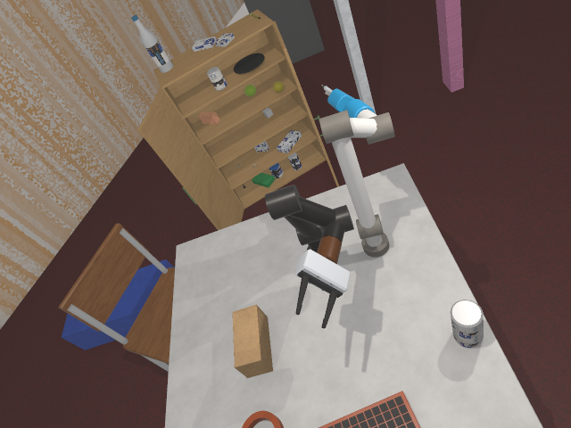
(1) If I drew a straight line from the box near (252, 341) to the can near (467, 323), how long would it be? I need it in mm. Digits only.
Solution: 529
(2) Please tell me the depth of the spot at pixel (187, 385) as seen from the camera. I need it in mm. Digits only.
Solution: 1153
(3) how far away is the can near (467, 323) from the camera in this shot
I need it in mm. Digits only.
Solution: 872
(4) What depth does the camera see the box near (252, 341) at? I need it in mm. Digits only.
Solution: 1072
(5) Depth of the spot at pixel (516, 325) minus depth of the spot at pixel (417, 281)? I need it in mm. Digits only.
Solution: 669
